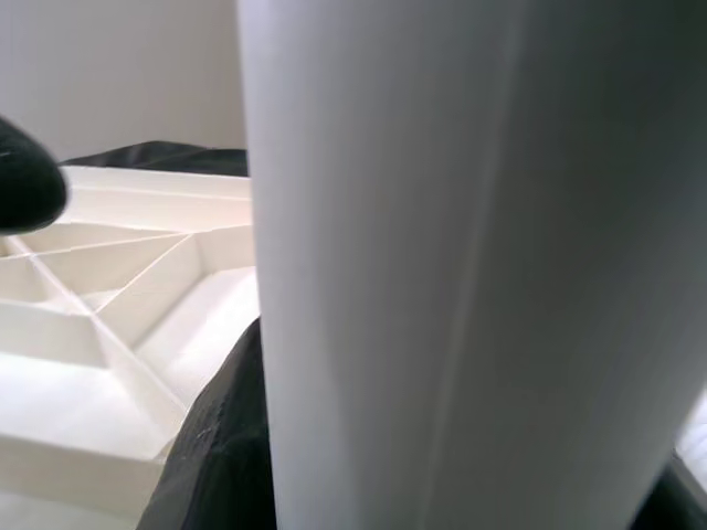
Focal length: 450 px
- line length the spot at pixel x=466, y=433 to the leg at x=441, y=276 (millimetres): 23
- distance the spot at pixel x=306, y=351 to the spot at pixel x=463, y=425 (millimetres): 23
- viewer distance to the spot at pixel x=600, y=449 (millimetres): 62
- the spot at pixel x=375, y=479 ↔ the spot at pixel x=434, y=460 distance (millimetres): 9
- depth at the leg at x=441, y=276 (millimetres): 52
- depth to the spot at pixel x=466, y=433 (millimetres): 60
